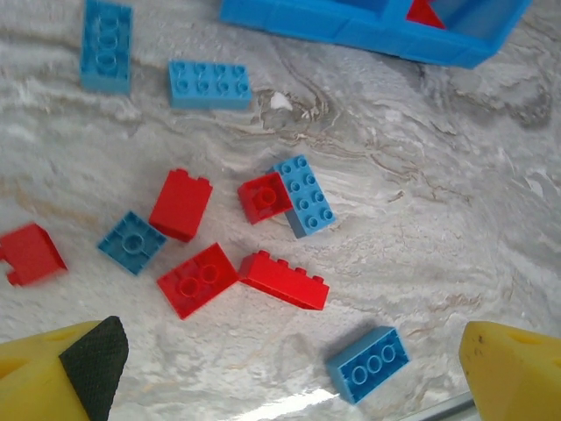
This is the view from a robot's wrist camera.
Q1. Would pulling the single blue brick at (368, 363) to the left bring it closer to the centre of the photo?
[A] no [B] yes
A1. B

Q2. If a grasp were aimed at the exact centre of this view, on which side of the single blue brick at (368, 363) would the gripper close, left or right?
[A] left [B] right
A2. A

